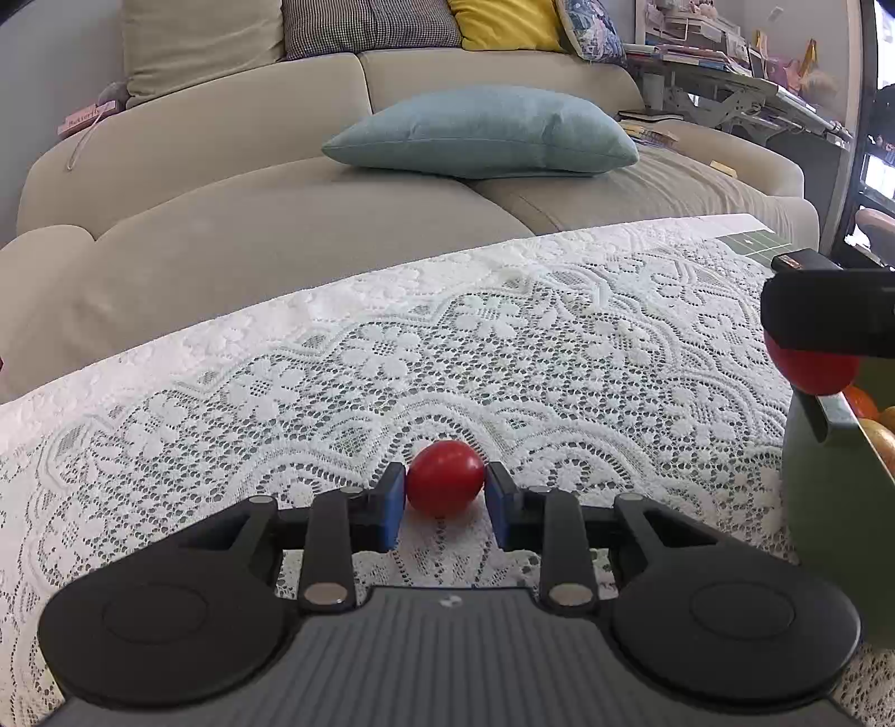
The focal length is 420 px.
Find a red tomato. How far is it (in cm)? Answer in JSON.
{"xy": [446, 475], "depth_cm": 14.6}
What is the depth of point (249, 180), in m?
0.605
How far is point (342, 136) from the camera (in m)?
0.517
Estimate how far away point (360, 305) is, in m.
0.295
